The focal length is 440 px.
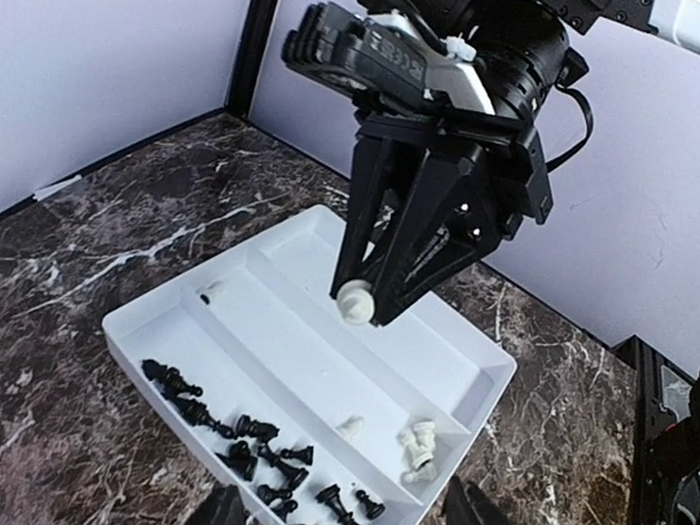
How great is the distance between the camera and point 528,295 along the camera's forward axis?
0.55 metres

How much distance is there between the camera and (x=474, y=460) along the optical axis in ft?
1.16

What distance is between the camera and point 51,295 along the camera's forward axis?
326 mm

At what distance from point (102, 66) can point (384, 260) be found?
0.42 metres

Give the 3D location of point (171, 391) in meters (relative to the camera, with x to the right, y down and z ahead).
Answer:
(-0.131, 0.094, 0.299)

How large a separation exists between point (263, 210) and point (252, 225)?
31 mm

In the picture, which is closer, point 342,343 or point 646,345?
point 342,343

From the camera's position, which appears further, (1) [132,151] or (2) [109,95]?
(1) [132,151]

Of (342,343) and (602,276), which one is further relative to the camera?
(602,276)

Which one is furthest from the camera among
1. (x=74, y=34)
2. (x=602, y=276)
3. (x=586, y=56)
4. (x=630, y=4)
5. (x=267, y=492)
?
(x=602, y=276)

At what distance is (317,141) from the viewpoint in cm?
66.9

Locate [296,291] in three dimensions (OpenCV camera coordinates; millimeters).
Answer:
(-48, 26, 398)

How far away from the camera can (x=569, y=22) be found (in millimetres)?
189

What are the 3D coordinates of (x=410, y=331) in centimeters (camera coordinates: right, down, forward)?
(6.0, 6.8, 43.5)

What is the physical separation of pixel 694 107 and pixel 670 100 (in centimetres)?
3.2

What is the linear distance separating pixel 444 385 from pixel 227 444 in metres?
0.20

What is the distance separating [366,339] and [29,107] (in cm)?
41.6

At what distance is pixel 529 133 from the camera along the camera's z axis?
0.17m

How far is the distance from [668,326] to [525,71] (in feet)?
1.78

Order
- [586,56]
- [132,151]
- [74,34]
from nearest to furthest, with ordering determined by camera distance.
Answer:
[74,34] → [586,56] → [132,151]

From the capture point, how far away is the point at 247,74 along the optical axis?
25.23 inches

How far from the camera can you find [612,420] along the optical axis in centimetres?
43.9

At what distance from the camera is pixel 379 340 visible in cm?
41.3
